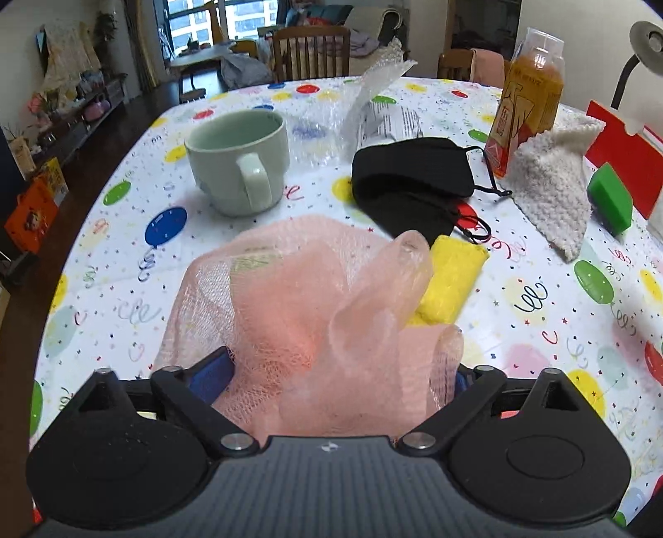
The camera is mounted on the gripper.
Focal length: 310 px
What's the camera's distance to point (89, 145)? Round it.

~224 cm.

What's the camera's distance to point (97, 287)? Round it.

~22 cm.

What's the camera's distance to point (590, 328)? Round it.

~18 cm.

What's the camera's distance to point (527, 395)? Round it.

~7 cm.

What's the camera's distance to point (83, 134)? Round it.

~206 cm.

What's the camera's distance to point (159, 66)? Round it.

~323 cm.

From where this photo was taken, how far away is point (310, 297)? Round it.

~11 cm.

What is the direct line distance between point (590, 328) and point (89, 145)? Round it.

~361 cm.

